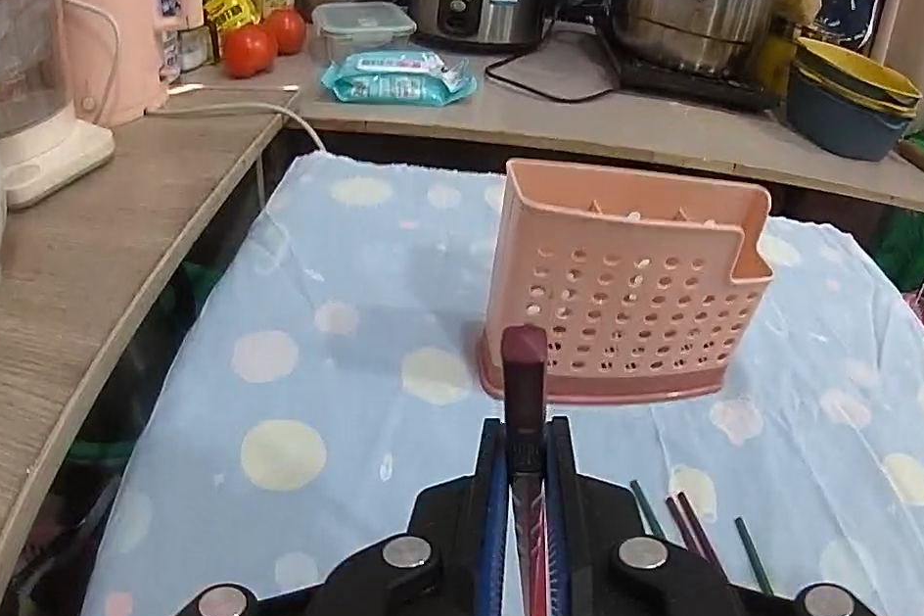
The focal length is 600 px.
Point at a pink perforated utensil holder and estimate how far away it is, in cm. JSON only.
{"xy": [640, 276], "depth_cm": 35.1}
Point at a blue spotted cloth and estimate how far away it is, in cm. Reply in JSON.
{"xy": [319, 396], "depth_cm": 36.9}
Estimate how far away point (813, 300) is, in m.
0.562
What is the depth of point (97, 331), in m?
0.322
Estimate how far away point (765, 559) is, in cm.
31.9
